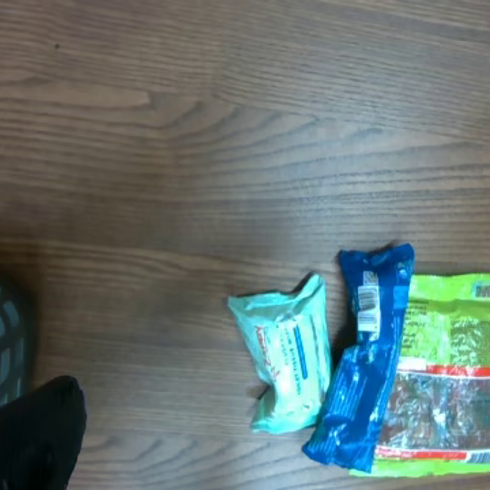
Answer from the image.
Report the depth value at the snack bag near (279, 319).
=> about 0.341m
What forward advance puts the fingertips level with the blue packet near (377, 272)?
=> about 0.235m
Project the fingertip-to-barcode label near (489, 291) vector onto the approach axis: how long is it?
=> about 0.263m
